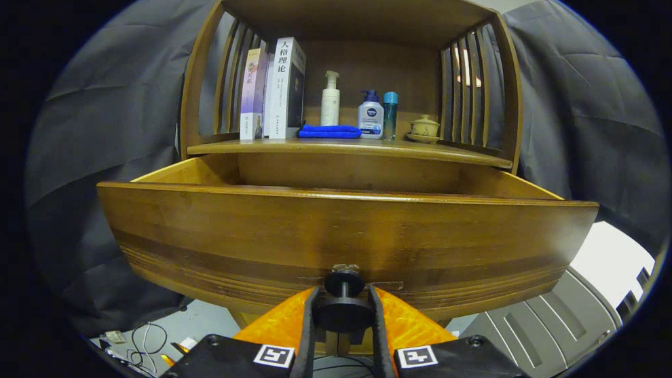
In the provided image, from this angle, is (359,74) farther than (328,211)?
Yes

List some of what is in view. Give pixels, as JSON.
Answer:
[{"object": "drawer knob", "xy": [345, 298]}]

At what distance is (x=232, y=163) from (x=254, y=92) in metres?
0.181

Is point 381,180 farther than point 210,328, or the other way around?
point 210,328

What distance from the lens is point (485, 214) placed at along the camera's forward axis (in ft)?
0.398

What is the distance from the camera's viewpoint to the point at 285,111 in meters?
0.416

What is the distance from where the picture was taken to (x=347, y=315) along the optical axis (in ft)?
0.330

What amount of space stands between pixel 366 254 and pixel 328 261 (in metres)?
0.027

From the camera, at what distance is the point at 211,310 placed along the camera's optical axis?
0.683m

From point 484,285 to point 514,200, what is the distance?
90 mm

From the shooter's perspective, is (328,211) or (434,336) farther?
(328,211)

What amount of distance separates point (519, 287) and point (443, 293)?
0.101 meters

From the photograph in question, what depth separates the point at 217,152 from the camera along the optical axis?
30.3 centimetres

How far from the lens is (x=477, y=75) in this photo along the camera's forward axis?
1.194 ft

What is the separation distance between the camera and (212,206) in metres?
0.135

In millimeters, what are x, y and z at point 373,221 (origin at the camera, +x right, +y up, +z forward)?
(23, -22, 129)

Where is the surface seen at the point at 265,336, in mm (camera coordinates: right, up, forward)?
(-34, -76, 72)

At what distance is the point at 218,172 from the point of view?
371 millimetres
